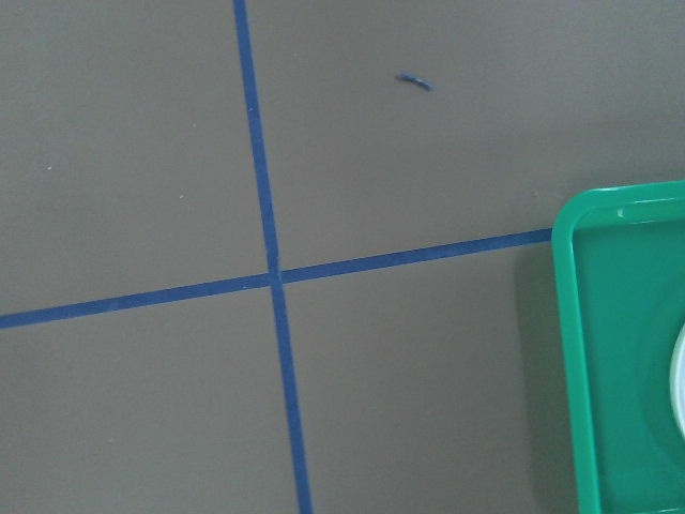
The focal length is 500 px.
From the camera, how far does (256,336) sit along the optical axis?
38.2 centimetres

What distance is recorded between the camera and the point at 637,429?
0.375m

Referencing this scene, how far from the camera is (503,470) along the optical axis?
0.377 m

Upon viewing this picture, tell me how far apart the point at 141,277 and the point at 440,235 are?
234 mm

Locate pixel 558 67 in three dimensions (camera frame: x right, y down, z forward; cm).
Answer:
(17.2, -15.2, 39.5)

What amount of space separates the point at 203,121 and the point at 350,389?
0.238m

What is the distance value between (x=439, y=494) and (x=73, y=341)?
0.303 metres

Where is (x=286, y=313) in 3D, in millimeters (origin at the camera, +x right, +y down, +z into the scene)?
(-43, 42, 383)

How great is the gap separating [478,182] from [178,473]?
1.054ft

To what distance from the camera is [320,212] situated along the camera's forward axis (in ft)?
1.272

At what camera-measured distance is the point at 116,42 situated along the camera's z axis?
0.395m

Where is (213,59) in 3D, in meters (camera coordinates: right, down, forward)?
(-0.103, -0.159, 0.395)

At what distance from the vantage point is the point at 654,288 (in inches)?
15.06

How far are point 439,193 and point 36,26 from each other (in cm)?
34.8

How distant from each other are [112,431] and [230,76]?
0.289 metres

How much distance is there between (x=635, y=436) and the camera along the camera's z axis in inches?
14.76

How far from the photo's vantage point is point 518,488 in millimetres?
377

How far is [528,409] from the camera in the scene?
380 mm
